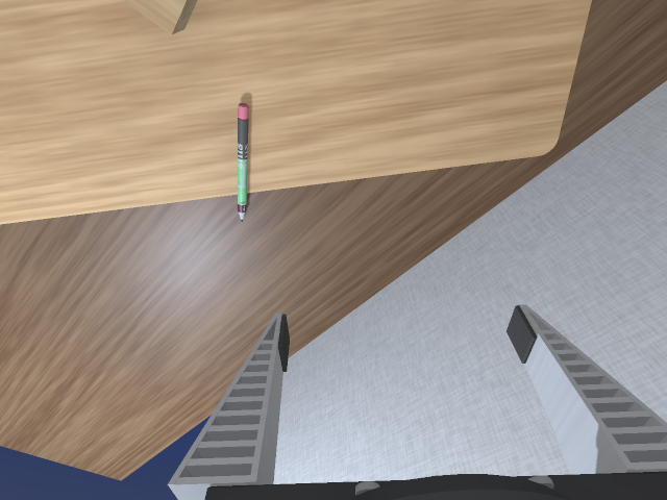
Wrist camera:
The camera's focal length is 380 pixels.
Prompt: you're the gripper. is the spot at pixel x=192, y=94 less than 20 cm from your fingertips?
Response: Nope.

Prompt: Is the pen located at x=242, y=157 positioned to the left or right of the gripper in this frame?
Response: left

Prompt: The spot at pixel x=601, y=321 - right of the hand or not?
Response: Yep.

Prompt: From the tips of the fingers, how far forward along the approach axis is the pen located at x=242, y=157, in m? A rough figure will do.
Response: 0.22

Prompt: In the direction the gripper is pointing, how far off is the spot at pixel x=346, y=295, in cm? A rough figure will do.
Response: 23

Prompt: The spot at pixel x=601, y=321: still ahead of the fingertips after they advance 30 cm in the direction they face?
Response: Nope.

